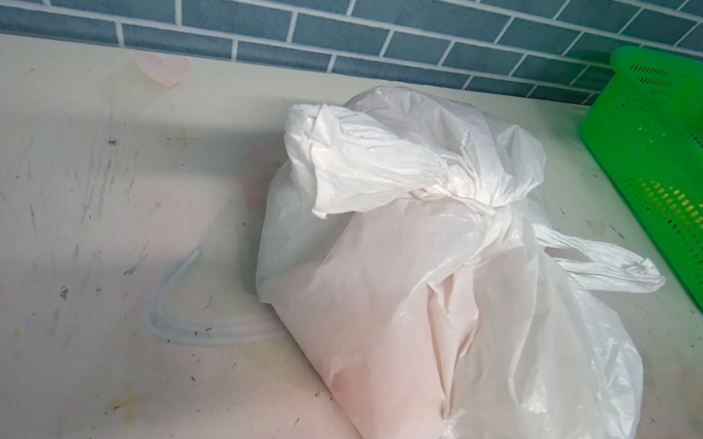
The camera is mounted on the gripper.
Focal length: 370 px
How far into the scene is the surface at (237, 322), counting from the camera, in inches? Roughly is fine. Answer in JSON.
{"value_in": 11}

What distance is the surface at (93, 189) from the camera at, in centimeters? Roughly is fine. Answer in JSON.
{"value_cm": 28}

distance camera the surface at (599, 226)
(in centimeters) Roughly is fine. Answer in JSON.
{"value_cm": 51}

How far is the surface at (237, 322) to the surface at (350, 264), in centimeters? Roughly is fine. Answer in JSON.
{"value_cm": 11}

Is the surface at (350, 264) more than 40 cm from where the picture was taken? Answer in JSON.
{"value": false}

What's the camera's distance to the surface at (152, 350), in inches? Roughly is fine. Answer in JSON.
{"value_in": 9}

